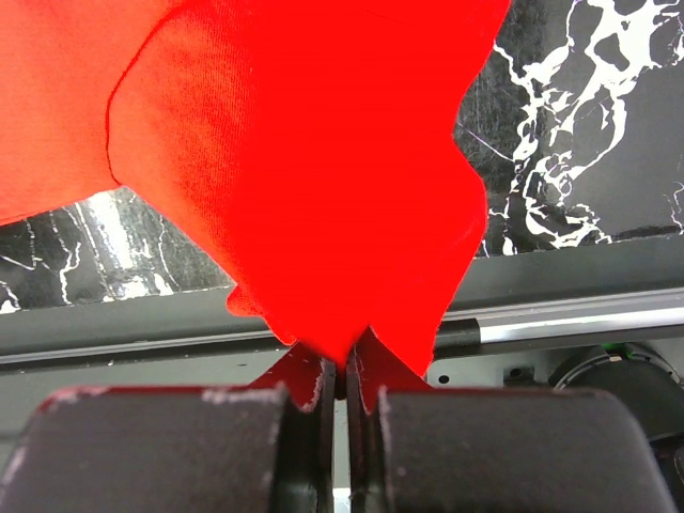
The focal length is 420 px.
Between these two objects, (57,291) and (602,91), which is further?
(57,291)

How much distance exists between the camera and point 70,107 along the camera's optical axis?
7.27 inches

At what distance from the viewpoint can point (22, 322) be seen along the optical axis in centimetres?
25.2

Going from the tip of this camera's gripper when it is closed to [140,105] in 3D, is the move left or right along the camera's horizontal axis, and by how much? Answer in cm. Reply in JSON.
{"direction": "left", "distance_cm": 8.8}

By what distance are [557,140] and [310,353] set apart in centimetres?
16.1

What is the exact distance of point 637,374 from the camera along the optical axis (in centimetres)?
20.8

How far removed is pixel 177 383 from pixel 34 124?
162 millimetres

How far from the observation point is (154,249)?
0.743 feet

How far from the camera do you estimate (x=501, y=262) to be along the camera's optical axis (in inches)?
8.87

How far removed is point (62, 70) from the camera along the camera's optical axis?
0.587 ft

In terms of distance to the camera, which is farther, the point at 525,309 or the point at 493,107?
the point at 525,309

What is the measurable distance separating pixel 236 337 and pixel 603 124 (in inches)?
8.73

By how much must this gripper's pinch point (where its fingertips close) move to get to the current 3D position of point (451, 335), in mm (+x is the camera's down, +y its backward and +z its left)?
(23, -89, -62)

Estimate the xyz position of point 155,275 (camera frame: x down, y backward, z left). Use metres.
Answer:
(0.008, -0.233, 0.107)

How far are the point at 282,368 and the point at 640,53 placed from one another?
19.8cm

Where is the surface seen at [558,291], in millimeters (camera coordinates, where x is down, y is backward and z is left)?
(17, -237, -121)

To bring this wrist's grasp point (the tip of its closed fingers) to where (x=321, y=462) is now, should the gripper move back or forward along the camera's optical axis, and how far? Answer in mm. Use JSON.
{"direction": "back", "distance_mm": 93}

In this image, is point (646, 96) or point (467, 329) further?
point (467, 329)

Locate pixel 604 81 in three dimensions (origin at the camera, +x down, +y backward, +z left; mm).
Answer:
(-78, -181, -113)

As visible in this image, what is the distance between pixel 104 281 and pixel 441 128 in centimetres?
20.0

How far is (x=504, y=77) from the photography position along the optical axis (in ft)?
0.600

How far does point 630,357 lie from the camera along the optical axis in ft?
0.719

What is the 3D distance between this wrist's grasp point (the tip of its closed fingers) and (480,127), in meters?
0.111

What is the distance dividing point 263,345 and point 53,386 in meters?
0.145

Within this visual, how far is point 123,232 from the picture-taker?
0.733ft

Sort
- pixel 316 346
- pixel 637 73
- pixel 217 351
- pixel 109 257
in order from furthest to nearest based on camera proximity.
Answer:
pixel 217 351 → pixel 109 257 → pixel 637 73 → pixel 316 346

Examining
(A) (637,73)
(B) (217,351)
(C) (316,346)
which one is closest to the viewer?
(C) (316,346)
